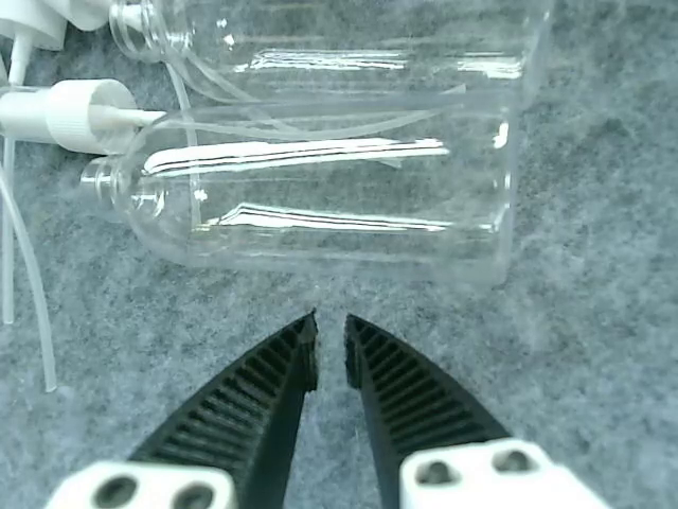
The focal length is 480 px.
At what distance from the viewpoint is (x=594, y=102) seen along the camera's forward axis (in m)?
0.119

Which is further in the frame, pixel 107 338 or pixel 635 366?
pixel 107 338

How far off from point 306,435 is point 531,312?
70mm

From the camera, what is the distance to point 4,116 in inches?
5.82

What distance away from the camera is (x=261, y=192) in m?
0.141

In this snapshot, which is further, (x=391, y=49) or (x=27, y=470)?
(x=27, y=470)

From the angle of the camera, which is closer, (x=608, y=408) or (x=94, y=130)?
(x=608, y=408)

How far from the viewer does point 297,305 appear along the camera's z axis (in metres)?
0.137

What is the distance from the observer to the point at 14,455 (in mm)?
161

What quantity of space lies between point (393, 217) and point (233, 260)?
49 mm

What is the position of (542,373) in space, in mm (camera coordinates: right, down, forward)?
(51, 30, 120)

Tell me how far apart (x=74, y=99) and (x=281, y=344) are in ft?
0.305

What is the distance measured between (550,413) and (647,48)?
3.65 inches

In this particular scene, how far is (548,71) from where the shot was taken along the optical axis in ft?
0.401

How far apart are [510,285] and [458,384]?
3.5cm

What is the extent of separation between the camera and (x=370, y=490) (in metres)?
0.130

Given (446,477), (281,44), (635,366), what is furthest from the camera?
(281,44)

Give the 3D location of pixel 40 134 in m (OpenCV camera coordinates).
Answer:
(-0.091, -0.037, 0.147)

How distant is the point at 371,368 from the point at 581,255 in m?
0.060

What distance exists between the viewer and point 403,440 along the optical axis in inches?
3.44

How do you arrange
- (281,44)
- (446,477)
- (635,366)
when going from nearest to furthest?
(446,477) < (635,366) < (281,44)

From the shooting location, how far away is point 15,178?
0.537 ft

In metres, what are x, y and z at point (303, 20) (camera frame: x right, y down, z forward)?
(-0.010, -0.068, 0.139)
